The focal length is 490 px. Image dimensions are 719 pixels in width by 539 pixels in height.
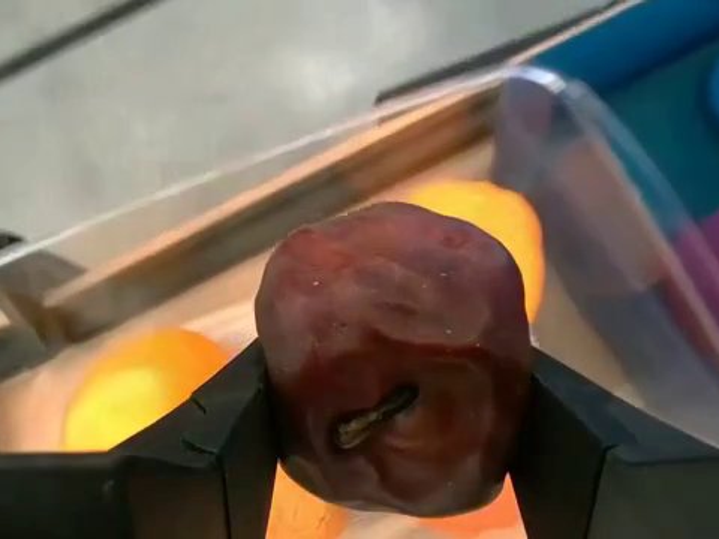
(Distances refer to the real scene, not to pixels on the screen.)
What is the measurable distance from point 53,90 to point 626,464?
167.4 centimetres

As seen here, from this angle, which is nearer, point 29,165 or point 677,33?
point 677,33

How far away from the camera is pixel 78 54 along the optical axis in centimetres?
137.7

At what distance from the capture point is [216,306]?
269 millimetres

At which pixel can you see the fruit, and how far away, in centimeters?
(294, 375), 8.3 centimeters

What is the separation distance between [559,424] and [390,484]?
0.102ft

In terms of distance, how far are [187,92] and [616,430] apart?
144.7 cm

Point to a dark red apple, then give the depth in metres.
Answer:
[396,358], 0.083 metres

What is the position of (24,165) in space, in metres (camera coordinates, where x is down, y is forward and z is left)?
(-0.290, 1.278, 0.930)

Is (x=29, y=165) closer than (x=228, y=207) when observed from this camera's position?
No

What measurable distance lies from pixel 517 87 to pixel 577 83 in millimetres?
37

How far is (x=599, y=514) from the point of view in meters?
0.074

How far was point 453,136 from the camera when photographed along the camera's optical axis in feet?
0.933

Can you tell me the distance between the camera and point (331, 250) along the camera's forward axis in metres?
0.091

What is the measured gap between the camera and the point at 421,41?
1.345 meters

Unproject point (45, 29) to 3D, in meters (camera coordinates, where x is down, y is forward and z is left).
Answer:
(-0.738, 1.418, 0.963)

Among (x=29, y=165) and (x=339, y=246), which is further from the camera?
(x=29, y=165)

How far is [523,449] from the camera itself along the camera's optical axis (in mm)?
96

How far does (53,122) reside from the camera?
131.5cm
